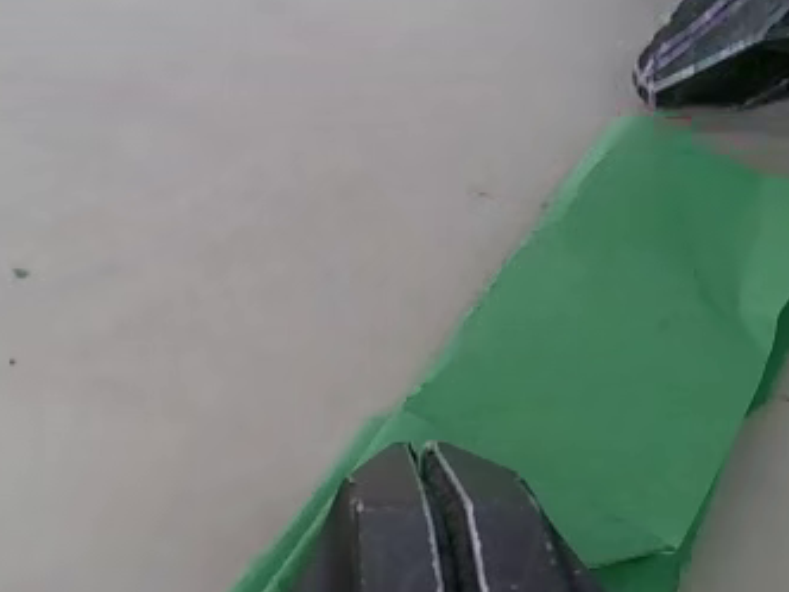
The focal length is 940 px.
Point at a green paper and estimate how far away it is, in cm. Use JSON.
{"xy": [604, 372], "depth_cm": 12.2}
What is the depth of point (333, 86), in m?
0.157
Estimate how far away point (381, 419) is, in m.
0.116
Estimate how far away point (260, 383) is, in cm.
12.1
